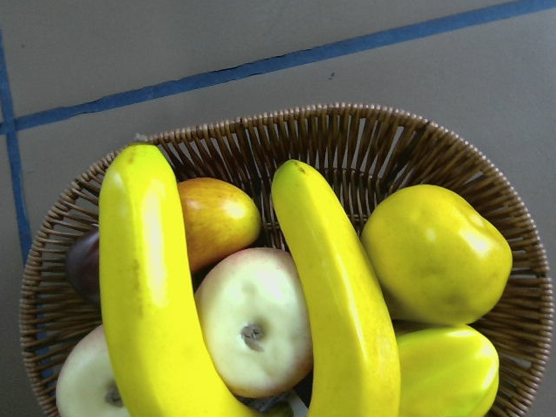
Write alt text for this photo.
A brown woven basket of assorted fruit sits on a grey surface marked with blue lines.

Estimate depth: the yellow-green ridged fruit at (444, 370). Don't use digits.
Two hundred one millimetres.

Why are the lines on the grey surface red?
They aren't red; they're blue.

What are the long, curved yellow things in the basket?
Bananas, possibly artificial ones

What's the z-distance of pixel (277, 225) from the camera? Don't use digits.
Two hundred sixty-two millimetres.

